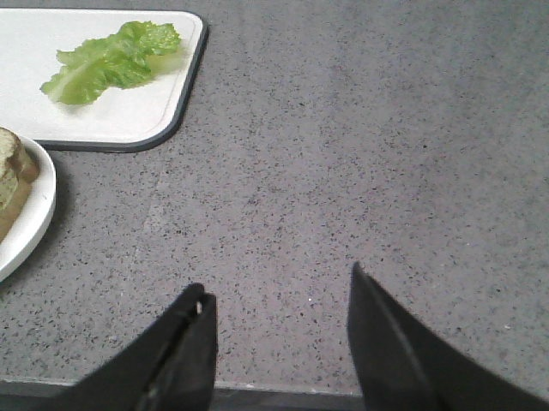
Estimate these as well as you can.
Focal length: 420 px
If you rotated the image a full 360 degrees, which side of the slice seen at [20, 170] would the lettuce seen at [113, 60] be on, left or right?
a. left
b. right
b.
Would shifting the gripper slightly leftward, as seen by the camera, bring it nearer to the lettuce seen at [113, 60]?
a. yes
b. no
a.
